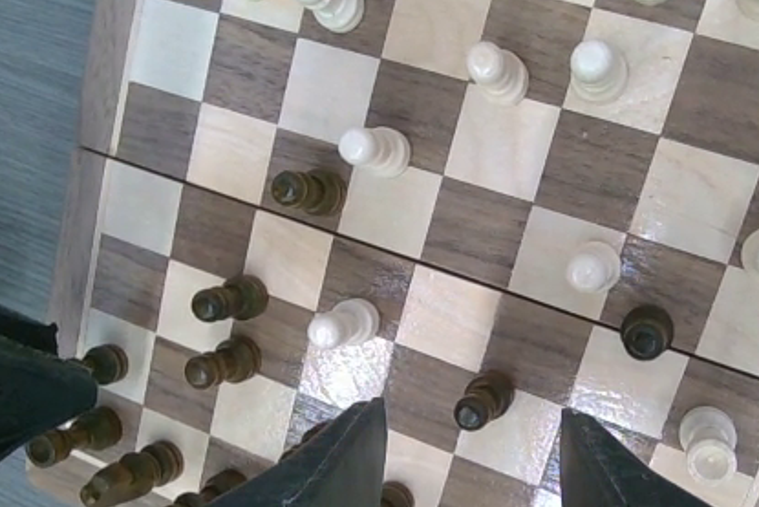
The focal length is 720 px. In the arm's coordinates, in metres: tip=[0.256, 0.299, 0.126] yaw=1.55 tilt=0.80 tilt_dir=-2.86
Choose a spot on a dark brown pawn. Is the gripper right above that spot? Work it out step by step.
Dark brown pawn: at (96, 429)
Where the gripper would land: (549, 367)
Error right in the image ≈ -0.172 m
Error up in the image ≈ -0.031 m
Image right, in the arm's axes = (cos(yaw), sin(yaw)) = (cos(1.55), sin(1.55)) = (0.021, 1.000)
Image up, in the arm's axes = (-sin(yaw), cos(yaw)) = (-1.000, 0.021)
Move = error right × image right + error up × image up = -0.172 × (0.021, 1.000) + (-0.031) × (-1.000, 0.021) = (0.027, -0.173) m
Target = tip + move = (0.256, 0.299) + (0.027, -0.173) = (0.283, 0.126) m
Distance to move = √(0.027² + (-0.173)²) = 0.175 m
Lined up (within 0.02 m)? 0.175 ≥ 0.02, so no
